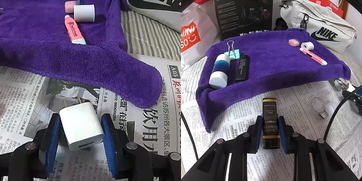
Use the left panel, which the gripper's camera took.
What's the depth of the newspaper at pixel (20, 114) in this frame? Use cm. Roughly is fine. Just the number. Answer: 13
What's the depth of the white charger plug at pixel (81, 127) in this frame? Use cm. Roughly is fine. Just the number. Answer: 10
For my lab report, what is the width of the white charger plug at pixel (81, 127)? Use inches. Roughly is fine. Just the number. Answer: 1
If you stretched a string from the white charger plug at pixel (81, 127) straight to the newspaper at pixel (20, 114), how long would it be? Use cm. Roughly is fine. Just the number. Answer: 7
